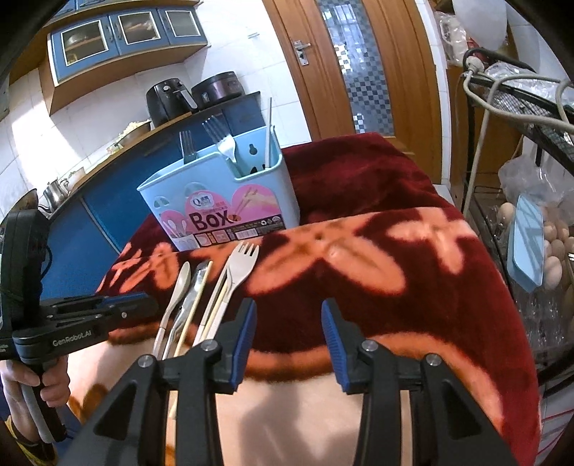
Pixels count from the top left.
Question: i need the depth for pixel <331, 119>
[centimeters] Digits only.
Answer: 119.8

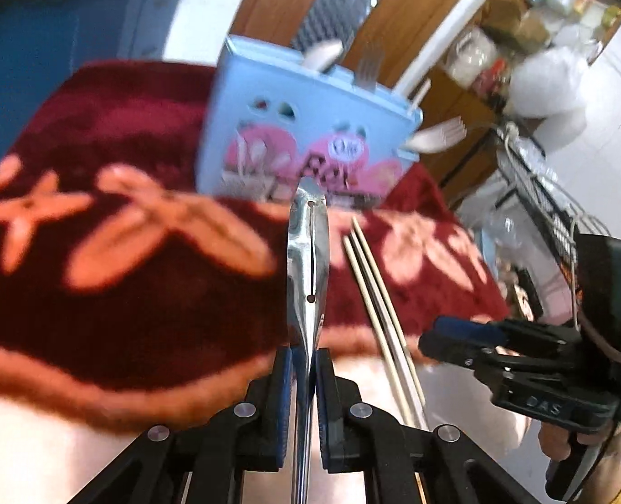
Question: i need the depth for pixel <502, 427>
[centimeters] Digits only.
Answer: 18.7

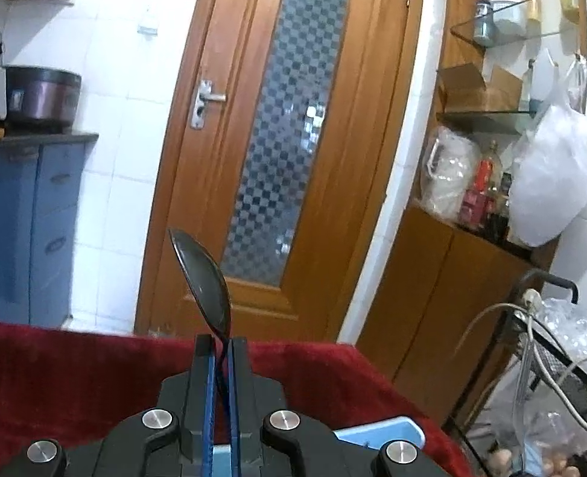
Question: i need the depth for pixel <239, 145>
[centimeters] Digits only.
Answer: 132.0

